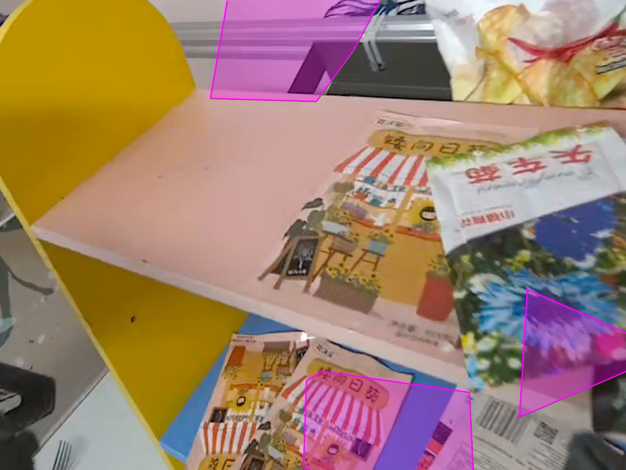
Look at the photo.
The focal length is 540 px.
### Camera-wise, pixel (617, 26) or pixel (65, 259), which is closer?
Pixel (617, 26).

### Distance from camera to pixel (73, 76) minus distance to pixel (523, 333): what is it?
17.3 cm.

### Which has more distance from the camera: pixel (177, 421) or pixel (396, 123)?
Pixel (177, 421).

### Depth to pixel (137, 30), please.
44.9 cm.

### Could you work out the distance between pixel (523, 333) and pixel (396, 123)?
18.6 cm.

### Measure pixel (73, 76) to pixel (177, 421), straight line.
34.2 cm.

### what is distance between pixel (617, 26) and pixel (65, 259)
43.2 cm.

